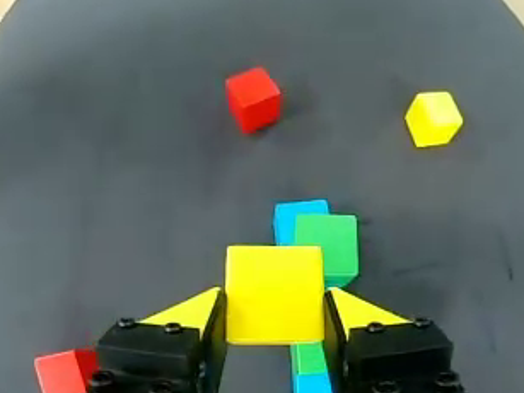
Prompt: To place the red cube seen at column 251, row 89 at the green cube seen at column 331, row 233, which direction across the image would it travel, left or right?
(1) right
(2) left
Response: 1

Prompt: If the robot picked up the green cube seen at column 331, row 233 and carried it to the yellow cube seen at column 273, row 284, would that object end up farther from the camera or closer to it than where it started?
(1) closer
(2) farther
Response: 1

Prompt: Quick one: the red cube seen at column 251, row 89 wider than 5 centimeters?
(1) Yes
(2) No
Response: 2

